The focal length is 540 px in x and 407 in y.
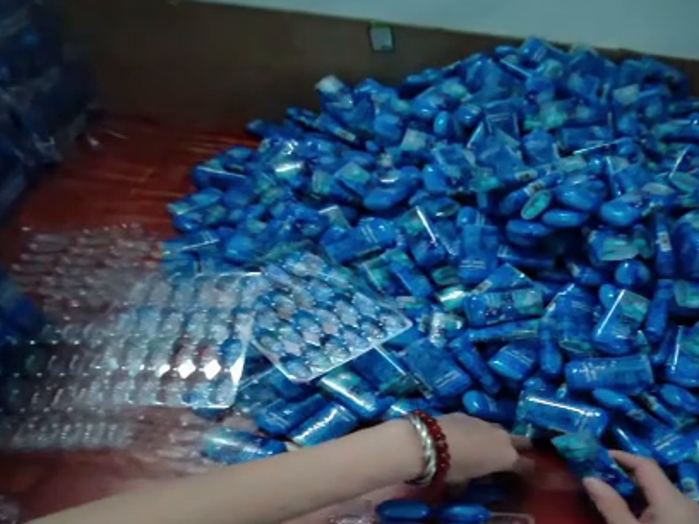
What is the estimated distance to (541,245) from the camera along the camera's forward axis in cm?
52.2

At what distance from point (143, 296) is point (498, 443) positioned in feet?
1.15

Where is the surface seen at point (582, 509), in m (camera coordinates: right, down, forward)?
(0.188, 0.263, 0.366)

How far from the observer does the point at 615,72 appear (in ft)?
2.24

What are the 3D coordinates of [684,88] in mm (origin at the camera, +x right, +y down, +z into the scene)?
(422, -283, 708)

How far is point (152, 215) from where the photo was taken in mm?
728

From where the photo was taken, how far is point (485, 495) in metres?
0.39

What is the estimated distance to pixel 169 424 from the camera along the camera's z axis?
1.510 ft

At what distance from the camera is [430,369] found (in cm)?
44.8

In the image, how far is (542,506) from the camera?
1.219ft

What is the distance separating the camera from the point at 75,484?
442 millimetres

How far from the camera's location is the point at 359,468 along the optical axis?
0.938 ft

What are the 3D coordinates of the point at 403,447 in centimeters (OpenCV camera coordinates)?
(3.1, 14.4, 29.7)
